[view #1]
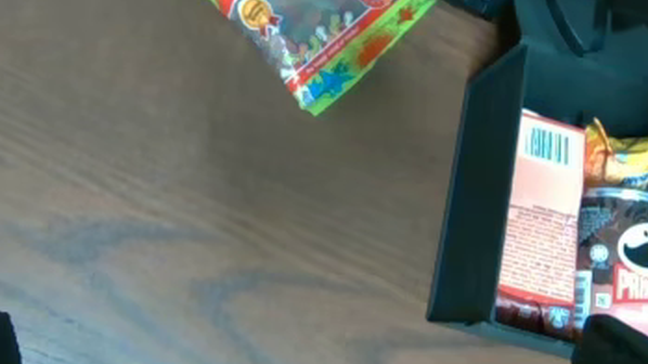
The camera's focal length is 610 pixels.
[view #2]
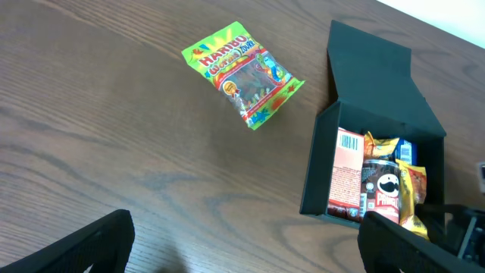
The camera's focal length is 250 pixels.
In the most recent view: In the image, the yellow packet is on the right.
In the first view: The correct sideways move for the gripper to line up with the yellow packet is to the right.
